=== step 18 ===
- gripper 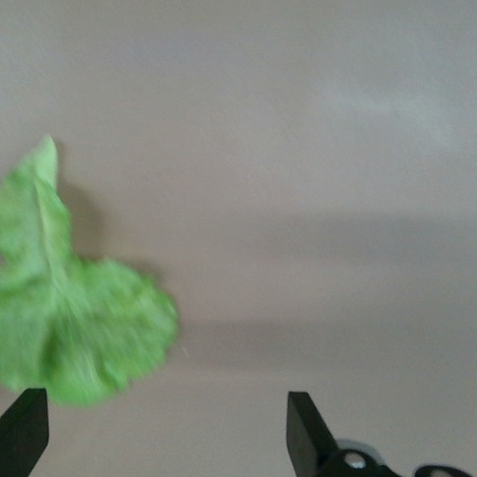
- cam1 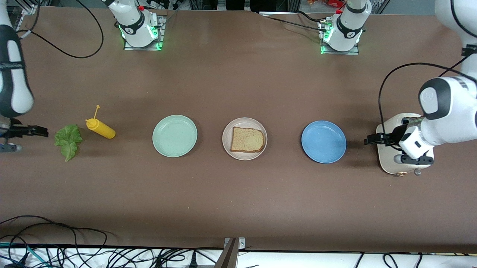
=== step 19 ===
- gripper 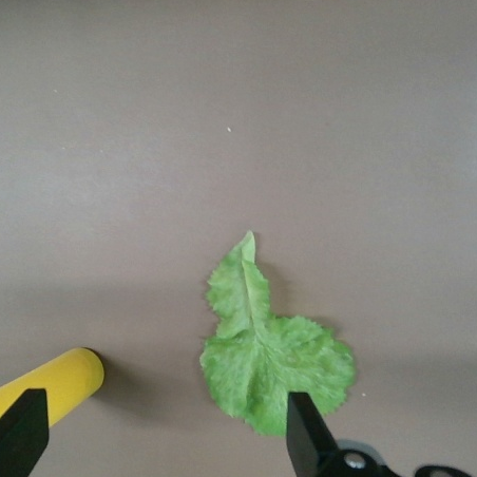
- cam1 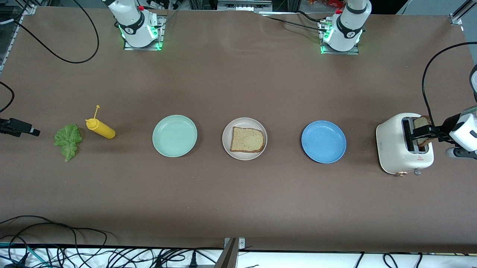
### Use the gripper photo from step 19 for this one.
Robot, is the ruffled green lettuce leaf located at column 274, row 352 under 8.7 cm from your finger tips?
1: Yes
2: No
2

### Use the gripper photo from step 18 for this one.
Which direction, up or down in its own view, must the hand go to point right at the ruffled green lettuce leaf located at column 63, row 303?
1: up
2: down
1

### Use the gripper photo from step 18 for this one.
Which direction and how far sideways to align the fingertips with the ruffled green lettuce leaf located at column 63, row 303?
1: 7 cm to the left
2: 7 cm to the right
1

